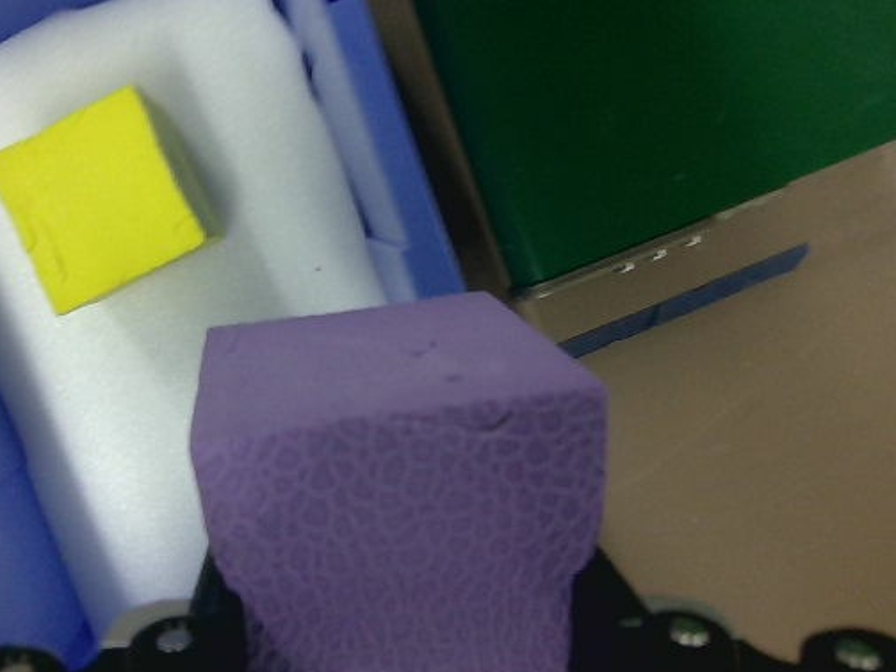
**When you look at this photo, can you tell me which of the two, the yellow block at pixel (89, 193) or the purple block at pixel (399, 460), is positioned farther away from the camera that took it?**
The yellow block sits farther back.

**Can you estimate how far the yellow block at pixel (89, 193) is from the purple block at pixel (399, 460)?**
About 204 millimeters.

**Measure the width of the yellow block at pixel (89, 193) from the image.**
Around 59 millimeters, I'd say.

